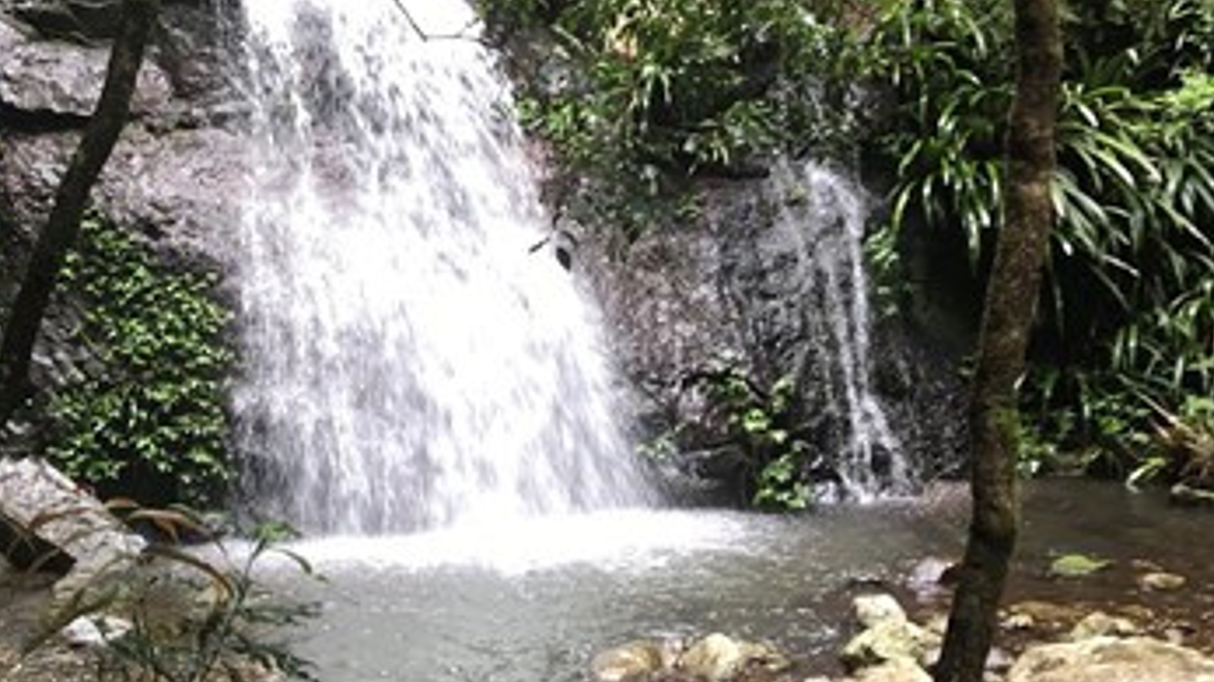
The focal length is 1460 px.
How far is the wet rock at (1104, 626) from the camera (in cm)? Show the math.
Opposite edges: (1067, 634), (1140, 629)
Real size ≈ 31.5 cm
Size in pixels = √((1140 - 1067)² + (634 - 629)²) = 73 px
Depth = focal length · real size / size in pixels = 1460 · 31.5 / 73 = 630.0 cm
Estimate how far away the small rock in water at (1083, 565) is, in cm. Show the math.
Opposite edges: (1049, 565), (1109, 565)
Real size ≈ 30.9 cm
Size in pixels = 1109 - 1049 = 60 px
Depth = focal length · real size / size in pixels = 1460 · 30.9 / 60 = 751.9 cm
